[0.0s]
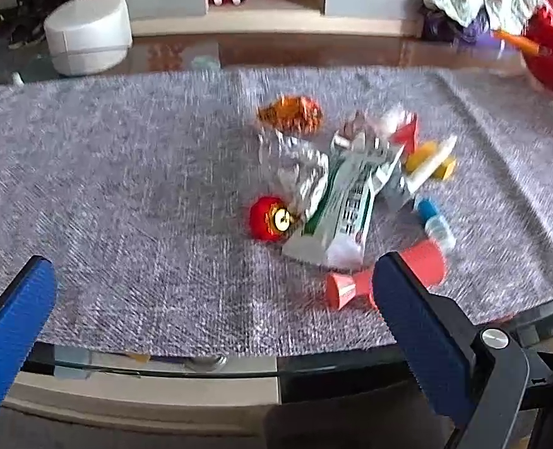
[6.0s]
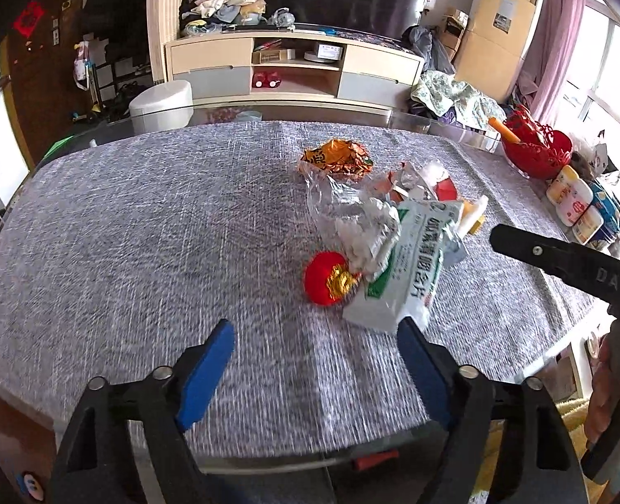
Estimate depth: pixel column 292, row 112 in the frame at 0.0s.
Estimated at 38.2 centimetres.

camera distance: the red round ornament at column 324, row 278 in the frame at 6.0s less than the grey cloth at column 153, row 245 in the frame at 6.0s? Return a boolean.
true

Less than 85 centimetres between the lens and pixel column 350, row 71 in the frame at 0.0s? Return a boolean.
true

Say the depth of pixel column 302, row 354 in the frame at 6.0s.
About 16.0 centimetres.

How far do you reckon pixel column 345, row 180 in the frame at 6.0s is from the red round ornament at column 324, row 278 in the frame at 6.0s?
It comes to 11.6 centimetres.

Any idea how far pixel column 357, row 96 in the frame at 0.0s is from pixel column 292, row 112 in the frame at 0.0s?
I get 15.4 centimetres.

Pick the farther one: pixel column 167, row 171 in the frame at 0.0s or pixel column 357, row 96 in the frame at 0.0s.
pixel column 357, row 96 in the frame at 0.0s

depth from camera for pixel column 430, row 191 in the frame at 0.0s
It's roughly 38.0 centimetres from the lens.

